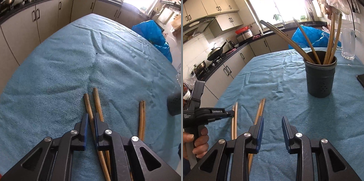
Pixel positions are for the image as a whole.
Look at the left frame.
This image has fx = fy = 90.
From where this photo was taken, how far away is the blue cloth @ (50,83) (inches)?
About 5.2 in from the camera.
I need to know which of the partner chopstick @ (97,100) and point (61,54) is farther from the camera.
Point (61,54) is further away.
Point (161,81) is how far from the camera (inches)?
It's roughly 8.6 in from the lens.
Could you estimate how far point (41,83) is from the camera (inches)?
It's roughly 5.0 in from the lens.
